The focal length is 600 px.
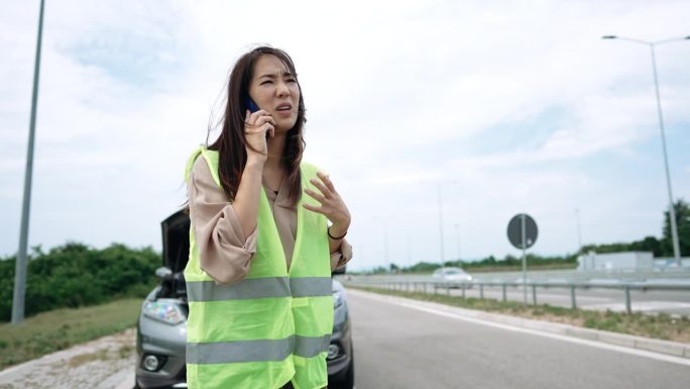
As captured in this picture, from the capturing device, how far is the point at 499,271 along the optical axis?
204ft

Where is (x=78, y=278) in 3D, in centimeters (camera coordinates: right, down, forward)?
(-1224, 384, 2744)

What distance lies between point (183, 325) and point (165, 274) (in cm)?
82

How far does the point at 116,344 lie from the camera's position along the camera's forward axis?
34.5 feet

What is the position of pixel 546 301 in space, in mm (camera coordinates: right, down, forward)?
(6356, 3377, 18891)

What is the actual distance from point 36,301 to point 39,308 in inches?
13.2

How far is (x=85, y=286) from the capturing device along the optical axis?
2628 cm

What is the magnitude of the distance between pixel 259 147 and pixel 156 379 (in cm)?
424

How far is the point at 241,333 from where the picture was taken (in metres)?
1.60

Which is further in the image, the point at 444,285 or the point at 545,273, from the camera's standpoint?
the point at 545,273

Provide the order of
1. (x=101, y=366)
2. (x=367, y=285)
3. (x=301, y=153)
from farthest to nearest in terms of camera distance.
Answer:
1. (x=367, y=285)
2. (x=101, y=366)
3. (x=301, y=153)

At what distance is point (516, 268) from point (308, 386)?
220 ft

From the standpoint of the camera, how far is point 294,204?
1.86 m

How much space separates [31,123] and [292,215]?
1615 centimetres

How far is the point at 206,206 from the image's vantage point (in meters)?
1.61

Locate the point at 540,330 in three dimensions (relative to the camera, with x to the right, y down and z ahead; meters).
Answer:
(3.61, 2.52, 11.05)

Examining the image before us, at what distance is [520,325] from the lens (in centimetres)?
1201

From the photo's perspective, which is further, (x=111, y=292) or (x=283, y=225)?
(x=111, y=292)

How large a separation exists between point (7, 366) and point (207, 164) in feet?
25.6

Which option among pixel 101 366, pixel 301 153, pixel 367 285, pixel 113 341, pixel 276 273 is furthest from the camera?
pixel 367 285

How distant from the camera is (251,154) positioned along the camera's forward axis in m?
1.67

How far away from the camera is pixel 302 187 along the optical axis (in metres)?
1.91
